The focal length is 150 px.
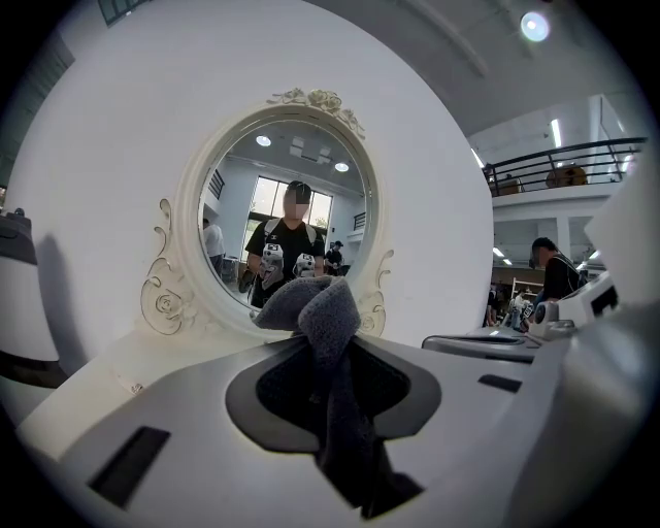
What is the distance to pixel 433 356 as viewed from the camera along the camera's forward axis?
0.205 feet

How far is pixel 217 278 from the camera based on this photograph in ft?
1.03

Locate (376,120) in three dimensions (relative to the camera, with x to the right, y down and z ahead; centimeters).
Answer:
(17.2, -51.8, 43.9)

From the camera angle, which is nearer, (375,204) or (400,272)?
(375,204)

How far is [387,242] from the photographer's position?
44.0 centimetres

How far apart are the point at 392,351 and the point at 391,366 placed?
1.3 cm

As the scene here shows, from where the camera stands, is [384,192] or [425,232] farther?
[425,232]

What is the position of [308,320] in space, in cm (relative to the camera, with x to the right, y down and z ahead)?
(-1.3, 3.7, 9.4)

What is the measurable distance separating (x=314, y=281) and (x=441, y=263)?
0.76 m

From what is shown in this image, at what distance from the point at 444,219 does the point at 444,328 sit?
1.893ft

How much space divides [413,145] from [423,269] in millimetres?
532

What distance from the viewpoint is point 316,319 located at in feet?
0.31

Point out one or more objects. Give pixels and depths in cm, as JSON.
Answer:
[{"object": "cloth", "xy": [316, 308], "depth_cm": 9.6}]

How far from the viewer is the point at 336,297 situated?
0.10 metres

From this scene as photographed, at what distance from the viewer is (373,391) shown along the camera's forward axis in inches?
3.02

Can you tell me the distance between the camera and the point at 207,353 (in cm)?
26.7

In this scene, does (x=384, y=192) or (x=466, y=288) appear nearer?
(x=384, y=192)

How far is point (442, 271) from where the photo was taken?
0.65 meters
